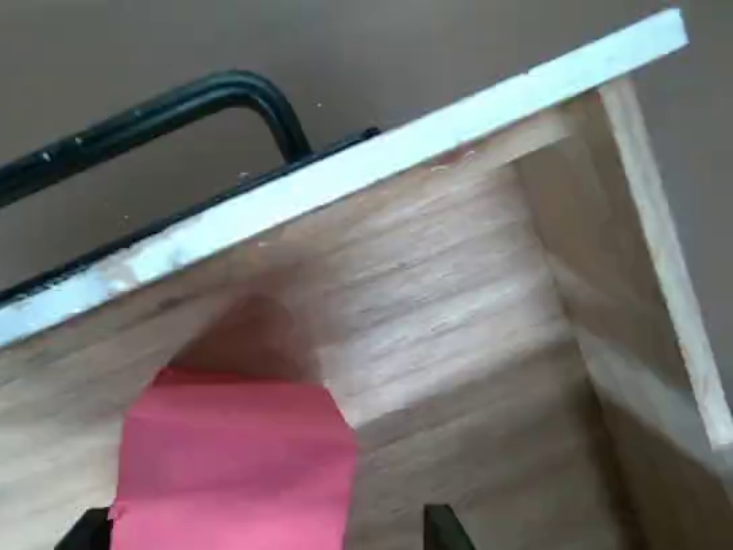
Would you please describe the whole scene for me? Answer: The camera looks down into a wooden drawer or box with a pale front edge and a black handle on its outer side. A pinkish-red object with folded-looking edges is at the bottom of the view, near the dark tips of the gripper. Light and shadow fall across the wood grain inside, and the surface beyond is plain grayish-brown.
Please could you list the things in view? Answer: A wooden drawer or box, a black handle, a pinkish-red object, dark gripper tips and a plain grayish-brown surface are in view.
what's the in-plane offset to the point at (216, 473) from the tool tip's line
Report lengths in centimetres. Round it. Spell it out. Answer: left: one centimetre; up: two centimetres
please estimate depth for the point at (216, 473)
Report lengths in centimetres. Round it. Spell it out. Answer: thirteen centimetres
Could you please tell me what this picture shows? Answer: It shows a pinkish-red object with a smooth, creased surface at the gripper, over the inside of an open wooden drawer with a black handle.
